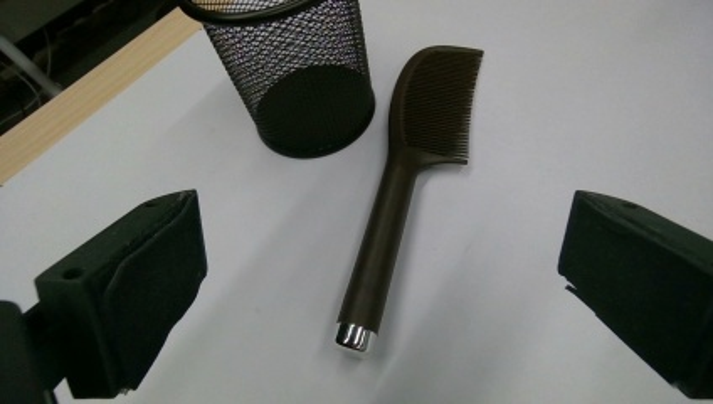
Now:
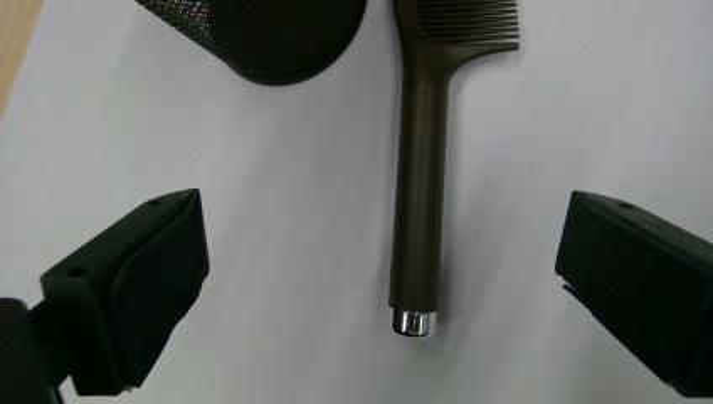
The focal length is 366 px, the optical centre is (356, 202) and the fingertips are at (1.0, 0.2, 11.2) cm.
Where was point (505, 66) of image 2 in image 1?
[458, 176]
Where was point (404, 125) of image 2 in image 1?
[379, 192]
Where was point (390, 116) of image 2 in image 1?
[371, 193]
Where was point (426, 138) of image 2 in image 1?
[393, 203]
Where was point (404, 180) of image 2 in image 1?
[371, 226]
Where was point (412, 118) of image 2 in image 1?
[386, 188]
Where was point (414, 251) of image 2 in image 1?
[368, 277]
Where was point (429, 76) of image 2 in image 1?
[404, 165]
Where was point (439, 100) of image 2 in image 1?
[409, 180]
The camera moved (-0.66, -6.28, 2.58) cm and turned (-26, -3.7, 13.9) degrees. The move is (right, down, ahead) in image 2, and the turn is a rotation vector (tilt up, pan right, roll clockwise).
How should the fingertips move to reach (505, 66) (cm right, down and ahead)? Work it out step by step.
Same point in image 1: (458, 176)
Lens distortion: small
With the camera's turn undone = (458, 176) rotated by (26, 3.7, -13.9) degrees = (470, -45)
Parallax in y = -45 - 66 = -111 px
Pixels from centre = -45 - 202 = -247 px
Depth = (focal length * move down - pixels from centre * move ahead) / parallax = (366 * (-6.28) - (-247) * 2.58) / (-111) = (-2298.48 - (-637.26)) / (-111) = -1661.22 / (-111) = 15.0 cm
Right of the camera = (x - centre x) * depth / focal length = (505 - 356) * 15.0 / 366 = 6.1 cm
Down from the camera = (y - centre y) * depth / focal length = (66 - 202) * 15.0 / 366 = -5.6 cm
Offset = (right, down, depth) - fingertips = (6.1, -5.6, 15.0) - (1.0, 0.2, 11.2) = (5.1, -5.8, 3.8) cm
If I closed now, would that point be between the fingertips? no
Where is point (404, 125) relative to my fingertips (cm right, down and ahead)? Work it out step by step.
Same point in image 1: (379, 192)
Lens distortion: small
With the camera's turn undone = (379, 192) rotated by (26, 3.7, -13.9) degrees = (382, 2)
Parallax in y = 2 - 125 = -123 px
Pixels from centre = 2 - 202 = -200 px
Depth = (focal length * move down - pixels from centre * move ahead) / parallax = (366 * (-6.28) - (-200) * 2.58) / (-123) = (-2298.48 - (-516)) / (-123) = -1782.48 / (-123) = 14.5 cm
Right of the camera = (x - centre x) * depth / focal length = (404 - 356) * 14.5 / 366 = 1.9 cm
Down from the camera = (y - centre y) * depth / focal length = (125 - 202) * 14.5 / 366 = -3.1 cm
Offset = (right, down, depth) - fingertips = (1.9, -3.1, 14.5) - (1.0, 0.2, 11.2) = (0.9, -3.3, 3.3) cm
If I closed now, would that point be between the fingertips? no
